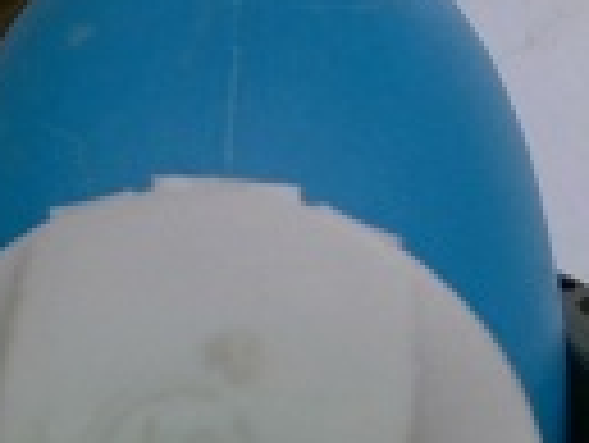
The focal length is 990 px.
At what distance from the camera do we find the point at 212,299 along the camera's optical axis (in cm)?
6.4

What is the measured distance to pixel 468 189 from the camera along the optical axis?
8.7cm

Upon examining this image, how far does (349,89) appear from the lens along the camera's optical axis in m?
0.085

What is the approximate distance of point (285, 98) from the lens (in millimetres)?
82

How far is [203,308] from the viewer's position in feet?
0.208

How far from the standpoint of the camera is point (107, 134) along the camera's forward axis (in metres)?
0.080

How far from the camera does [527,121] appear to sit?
0.416 m

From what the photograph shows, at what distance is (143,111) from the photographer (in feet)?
0.264

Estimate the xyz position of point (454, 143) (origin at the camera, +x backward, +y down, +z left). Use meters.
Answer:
(-0.088, -0.006, -0.013)

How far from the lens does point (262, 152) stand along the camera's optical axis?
78 mm

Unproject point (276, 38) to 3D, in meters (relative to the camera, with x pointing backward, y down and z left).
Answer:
(-0.086, -0.015, 0.002)
